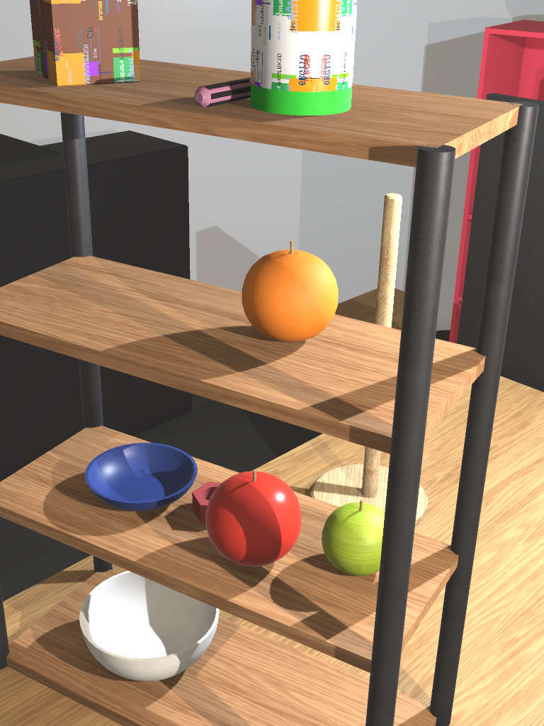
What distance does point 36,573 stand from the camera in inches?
86.33

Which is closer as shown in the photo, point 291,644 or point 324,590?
point 324,590

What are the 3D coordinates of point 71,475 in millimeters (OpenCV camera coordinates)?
(-196, 110, 921)

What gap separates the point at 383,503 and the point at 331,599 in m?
0.47

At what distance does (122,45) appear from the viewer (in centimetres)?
68.8

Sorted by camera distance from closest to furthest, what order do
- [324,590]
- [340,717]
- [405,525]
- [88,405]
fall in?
[405,525] → [324,590] → [340,717] → [88,405]

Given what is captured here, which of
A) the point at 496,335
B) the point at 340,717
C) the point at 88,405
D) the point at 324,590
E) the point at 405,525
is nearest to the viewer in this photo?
the point at 405,525

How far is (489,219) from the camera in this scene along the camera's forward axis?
1529mm

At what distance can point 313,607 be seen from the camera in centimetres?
75.5

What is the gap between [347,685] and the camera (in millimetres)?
939

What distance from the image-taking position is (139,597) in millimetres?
1007

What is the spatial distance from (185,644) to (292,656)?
0.368ft

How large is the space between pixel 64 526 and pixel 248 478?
18.5 cm

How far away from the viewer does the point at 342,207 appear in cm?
324.3

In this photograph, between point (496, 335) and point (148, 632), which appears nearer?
point (496, 335)

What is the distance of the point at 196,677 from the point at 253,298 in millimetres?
432

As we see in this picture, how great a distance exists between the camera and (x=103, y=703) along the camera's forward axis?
91.0cm

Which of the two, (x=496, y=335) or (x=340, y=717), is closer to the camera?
(x=496, y=335)

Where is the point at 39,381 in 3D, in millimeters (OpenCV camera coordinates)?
(-607, 49, 2449)

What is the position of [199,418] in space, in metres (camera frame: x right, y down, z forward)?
(-0.223, 0.171, 2.877)

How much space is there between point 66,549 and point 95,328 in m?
1.63

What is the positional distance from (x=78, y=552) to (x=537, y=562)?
1391mm

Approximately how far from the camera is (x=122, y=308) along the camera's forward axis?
0.81m
